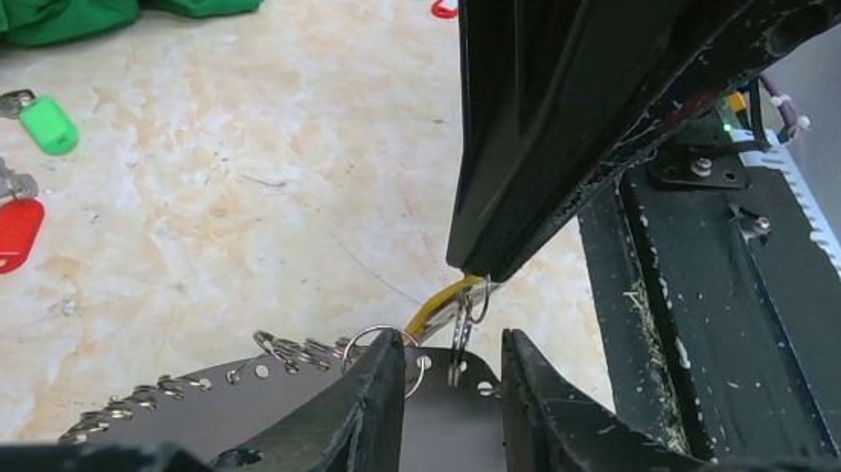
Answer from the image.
If the red key near column 6, row 245 stays perfectly still, does the gripper have to move to the right to line up with it?
A: Yes
B: No
B

Compared with the red key near column 6, row 245, is the green key near column 43, row 119 down or up in the picture?
A: up
B: down
A

In the photo, do the fingertips sit to the right or to the left of the green key near column 43, row 119?
A: left
B: right
B

